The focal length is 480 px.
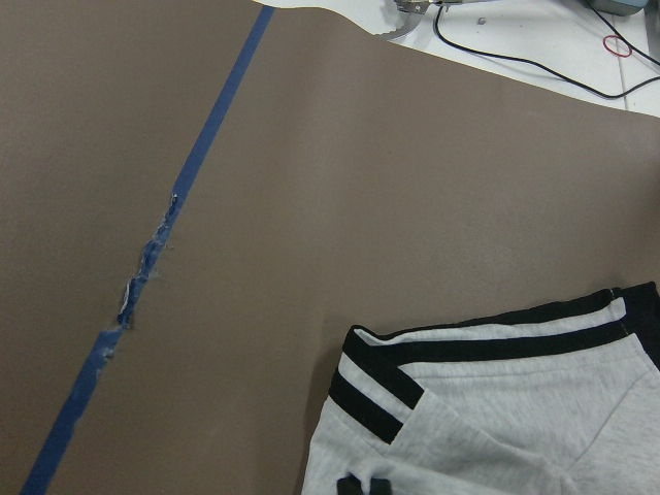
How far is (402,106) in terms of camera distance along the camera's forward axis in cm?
35.7

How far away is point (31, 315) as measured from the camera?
9.38 inches

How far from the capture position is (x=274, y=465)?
8.81 inches

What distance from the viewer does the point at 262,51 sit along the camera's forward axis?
35.9cm

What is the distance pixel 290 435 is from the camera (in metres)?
0.232

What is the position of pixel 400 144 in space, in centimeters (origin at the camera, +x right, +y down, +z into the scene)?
(4.9, -7.4, 33.8)

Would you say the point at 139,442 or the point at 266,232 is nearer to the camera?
the point at 139,442

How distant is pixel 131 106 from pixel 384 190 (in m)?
0.174

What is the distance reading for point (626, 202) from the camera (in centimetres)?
34.8

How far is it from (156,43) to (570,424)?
36.2 centimetres

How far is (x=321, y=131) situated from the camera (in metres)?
0.330

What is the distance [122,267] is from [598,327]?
0.280 metres

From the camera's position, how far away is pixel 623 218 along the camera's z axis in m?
0.341

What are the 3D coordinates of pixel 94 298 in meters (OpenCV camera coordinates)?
(-0.122, 0.025, 0.248)

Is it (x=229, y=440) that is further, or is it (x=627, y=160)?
(x=627, y=160)

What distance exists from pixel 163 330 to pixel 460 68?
0.305 metres

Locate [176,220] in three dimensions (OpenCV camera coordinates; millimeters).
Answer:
(-89, -17, 278)

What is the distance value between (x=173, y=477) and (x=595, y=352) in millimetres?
241

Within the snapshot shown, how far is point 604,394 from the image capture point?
27.1 cm

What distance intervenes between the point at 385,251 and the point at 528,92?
0.678 ft

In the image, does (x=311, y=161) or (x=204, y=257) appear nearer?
(x=204, y=257)

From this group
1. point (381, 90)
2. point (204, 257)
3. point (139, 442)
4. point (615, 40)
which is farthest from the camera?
point (615, 40)

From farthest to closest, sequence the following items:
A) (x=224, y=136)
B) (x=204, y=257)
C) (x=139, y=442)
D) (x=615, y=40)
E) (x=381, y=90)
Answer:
(x=615, y=40) > (x=381, y=90) > (x=224, y=136) > (x=204, y=257) > (x=139, y=442)
